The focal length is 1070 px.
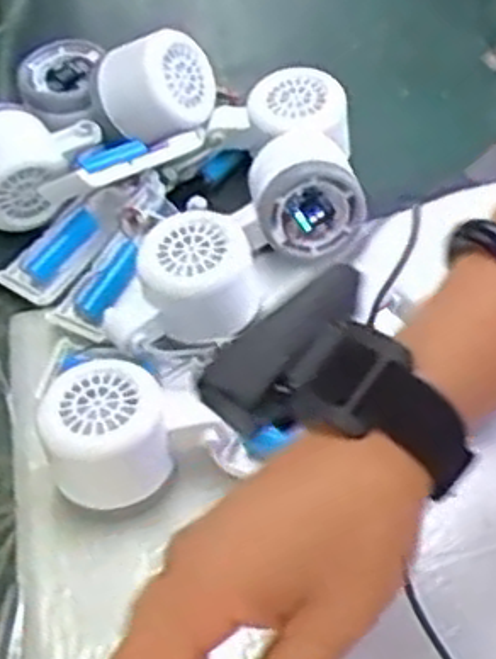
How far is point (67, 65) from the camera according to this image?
0.668 m

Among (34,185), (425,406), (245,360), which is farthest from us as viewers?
(34,185)

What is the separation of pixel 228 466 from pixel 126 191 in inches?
7.59

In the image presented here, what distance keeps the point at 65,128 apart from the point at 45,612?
11.51 inches

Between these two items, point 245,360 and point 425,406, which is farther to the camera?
point 245,360

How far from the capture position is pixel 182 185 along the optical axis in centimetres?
65.3

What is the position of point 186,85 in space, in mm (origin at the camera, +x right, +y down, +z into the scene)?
(-35, -142, 634)

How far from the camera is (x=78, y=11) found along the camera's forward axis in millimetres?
808

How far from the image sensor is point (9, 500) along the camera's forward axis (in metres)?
0.524

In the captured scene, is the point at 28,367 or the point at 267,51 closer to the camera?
the point at 28,367

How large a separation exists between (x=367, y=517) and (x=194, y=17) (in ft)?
1.770

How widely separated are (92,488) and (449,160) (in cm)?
31.2

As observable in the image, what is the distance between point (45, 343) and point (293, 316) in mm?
225

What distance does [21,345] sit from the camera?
59.2cm

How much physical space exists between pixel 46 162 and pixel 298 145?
145 millimetres

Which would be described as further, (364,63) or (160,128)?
(364,63)

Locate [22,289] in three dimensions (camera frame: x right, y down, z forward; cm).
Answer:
(-12.5, -2.2, 61.3)

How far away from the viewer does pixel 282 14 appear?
29.67 inches

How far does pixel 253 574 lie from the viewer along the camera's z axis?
0.322 meters

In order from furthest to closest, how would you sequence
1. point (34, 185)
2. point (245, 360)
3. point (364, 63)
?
point (364, 63) → point (34, 185) → point (245, 360)

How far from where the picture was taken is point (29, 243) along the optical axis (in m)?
0.648

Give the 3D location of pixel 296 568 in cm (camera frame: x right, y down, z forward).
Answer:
(1.5, 7.3, 32.3)

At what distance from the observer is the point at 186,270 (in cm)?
54.5
